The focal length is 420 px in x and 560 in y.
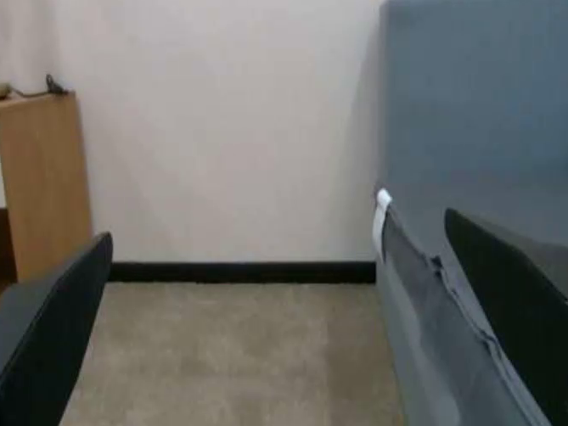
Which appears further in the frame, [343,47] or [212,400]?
[343,47]

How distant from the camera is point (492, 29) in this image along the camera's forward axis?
87.5 cm

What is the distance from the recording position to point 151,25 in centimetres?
105.9

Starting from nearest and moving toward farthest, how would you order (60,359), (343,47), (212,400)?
(60,359), (212,400), (343,47)

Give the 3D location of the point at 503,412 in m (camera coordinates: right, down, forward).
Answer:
(0.159, 0.109, 0.325)

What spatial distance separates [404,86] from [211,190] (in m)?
0.540

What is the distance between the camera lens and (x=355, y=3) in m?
1.034

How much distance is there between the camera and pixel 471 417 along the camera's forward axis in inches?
14.74

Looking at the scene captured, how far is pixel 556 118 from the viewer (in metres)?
0.883

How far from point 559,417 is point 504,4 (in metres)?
0.934

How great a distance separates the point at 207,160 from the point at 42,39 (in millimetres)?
522

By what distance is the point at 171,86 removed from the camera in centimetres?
109.2

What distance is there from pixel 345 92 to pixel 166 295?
636 millimetres

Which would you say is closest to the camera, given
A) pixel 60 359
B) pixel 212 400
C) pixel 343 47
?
pixel 60 359

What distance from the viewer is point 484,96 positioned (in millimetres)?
894

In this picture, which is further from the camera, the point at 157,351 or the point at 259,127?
the point at 259,127

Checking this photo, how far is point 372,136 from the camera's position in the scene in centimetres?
110.5

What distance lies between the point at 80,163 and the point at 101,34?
0.890 ft

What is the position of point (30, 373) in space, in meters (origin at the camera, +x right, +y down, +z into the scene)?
(-0.050, 0.024, 0.079)

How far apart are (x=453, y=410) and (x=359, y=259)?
770mm

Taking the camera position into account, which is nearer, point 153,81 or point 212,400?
point 212,400

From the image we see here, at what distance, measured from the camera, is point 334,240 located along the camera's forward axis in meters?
1.172

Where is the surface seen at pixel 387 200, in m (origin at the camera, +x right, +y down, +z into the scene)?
(0.175, -0.017, 0.735)
